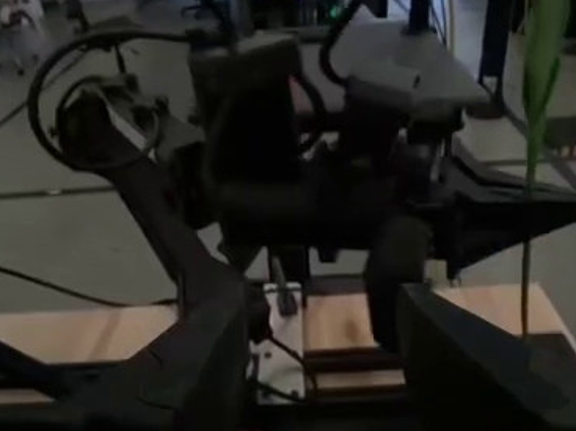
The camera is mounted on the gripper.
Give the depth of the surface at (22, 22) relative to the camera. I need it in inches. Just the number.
182.8
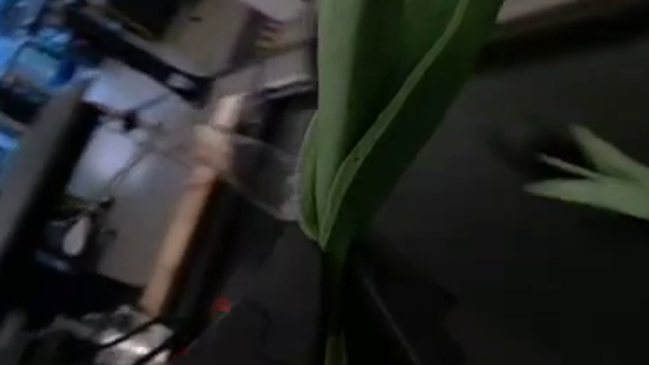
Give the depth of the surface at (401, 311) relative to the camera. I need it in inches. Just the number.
2.9
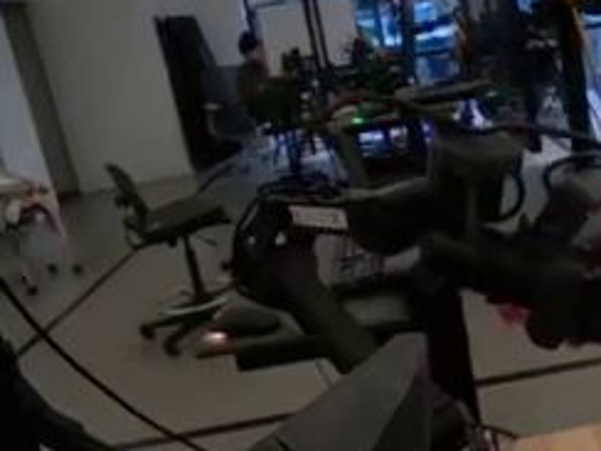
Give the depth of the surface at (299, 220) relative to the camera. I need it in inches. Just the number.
31.6
